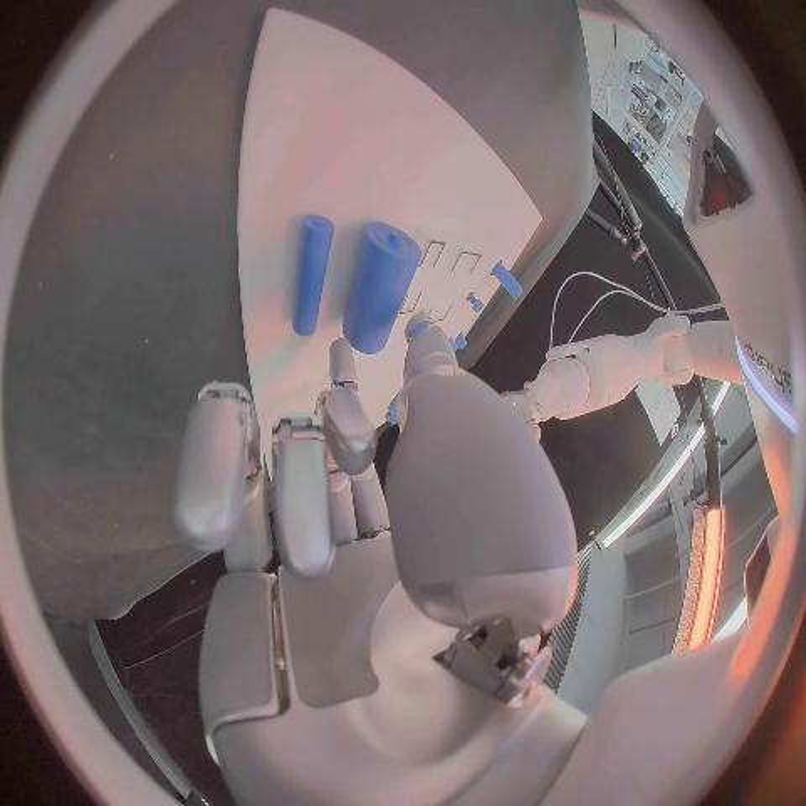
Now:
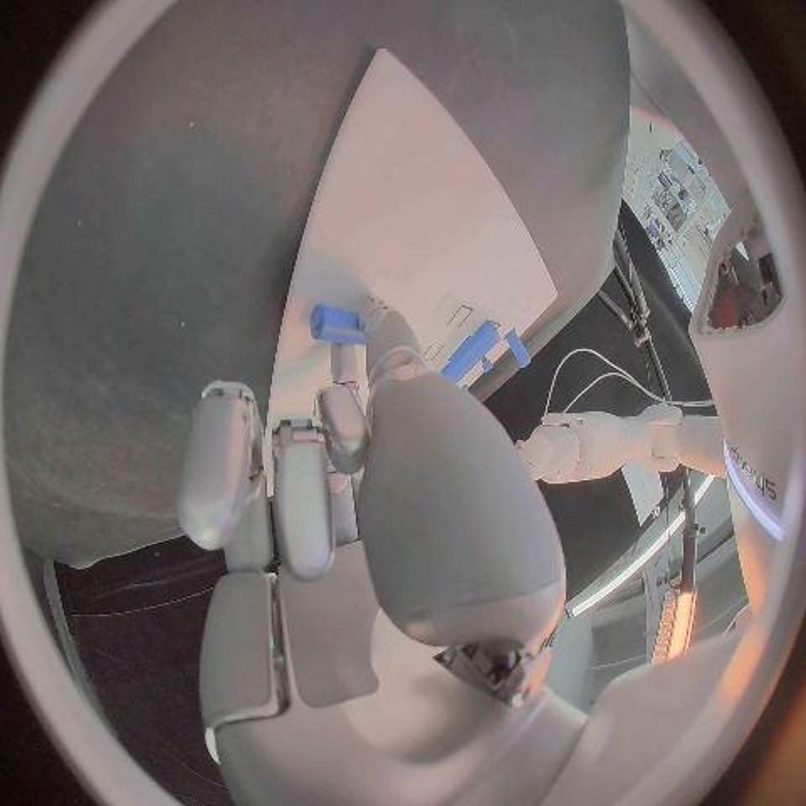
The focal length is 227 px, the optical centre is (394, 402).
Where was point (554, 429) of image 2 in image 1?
[561, 362]
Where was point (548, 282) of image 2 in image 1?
[530, 207]
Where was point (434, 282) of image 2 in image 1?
[396, 224]
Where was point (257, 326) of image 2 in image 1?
[220, 320]
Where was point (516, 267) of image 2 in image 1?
[488, 191]
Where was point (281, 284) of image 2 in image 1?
[232, 269]
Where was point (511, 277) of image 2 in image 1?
[484, 204]
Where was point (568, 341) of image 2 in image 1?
[563, 267]
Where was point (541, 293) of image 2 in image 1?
[523, 217]
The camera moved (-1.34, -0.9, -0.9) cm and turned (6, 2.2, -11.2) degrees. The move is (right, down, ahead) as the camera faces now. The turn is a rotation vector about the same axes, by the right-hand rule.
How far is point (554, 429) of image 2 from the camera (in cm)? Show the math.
Match in image 1: (561, 362)
Lens distortion: too large to triangulate
Depth ≈ 35.4 cm
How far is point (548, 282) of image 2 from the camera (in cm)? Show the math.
Match in image 1: (530, 207)
Lens distortion: too large to triangulate
Depth ≈ 23.7 cm
